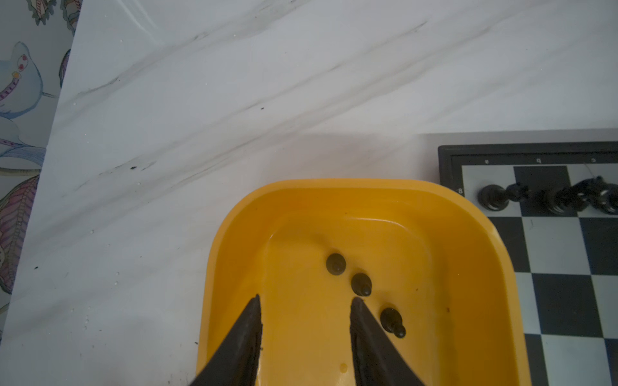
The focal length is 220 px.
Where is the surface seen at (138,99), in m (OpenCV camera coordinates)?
(-0.179, -0.088, 0.231)

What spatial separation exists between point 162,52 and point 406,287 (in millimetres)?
326

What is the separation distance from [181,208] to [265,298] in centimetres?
10.9

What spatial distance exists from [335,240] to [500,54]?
0.722 feet

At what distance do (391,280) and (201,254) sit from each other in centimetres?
16.2

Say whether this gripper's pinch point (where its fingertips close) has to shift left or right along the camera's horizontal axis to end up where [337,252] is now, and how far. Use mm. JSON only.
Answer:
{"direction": "right", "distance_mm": 26}

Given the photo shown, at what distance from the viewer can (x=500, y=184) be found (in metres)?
0.159

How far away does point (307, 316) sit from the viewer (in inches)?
6.80

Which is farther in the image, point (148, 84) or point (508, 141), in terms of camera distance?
point (148, 84)

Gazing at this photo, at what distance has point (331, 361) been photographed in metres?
0.165

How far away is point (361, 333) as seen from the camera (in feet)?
0.244

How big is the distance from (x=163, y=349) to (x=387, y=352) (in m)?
0.204

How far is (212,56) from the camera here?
23.1cm

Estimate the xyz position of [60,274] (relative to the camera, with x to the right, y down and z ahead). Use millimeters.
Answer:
(-232, 77, 204)

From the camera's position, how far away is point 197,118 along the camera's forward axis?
21.9 centimetres

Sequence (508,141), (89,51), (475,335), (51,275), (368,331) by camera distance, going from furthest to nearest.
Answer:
(89,51)
(51,275)
(508,141)
(475,335)
(368,331)

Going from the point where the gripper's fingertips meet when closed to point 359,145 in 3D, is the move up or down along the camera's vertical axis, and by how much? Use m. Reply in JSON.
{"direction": "up", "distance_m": 0.087}

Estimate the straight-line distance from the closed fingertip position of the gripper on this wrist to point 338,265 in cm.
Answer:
8.0

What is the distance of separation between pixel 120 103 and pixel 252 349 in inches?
10.83

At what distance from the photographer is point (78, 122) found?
0.768 ft

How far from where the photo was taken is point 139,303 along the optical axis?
19.1 centimetres

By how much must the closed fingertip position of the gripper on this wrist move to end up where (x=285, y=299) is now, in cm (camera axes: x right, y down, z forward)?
(-1.6, 3.5, 8.2)

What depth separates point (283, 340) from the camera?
0.171 meters

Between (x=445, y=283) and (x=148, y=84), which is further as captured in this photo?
(x=148, y=84)

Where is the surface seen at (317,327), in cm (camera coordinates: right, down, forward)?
(0.9, 10.3, 17.0)

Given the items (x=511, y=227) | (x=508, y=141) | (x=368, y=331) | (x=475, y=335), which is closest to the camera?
(x=368, y=331)
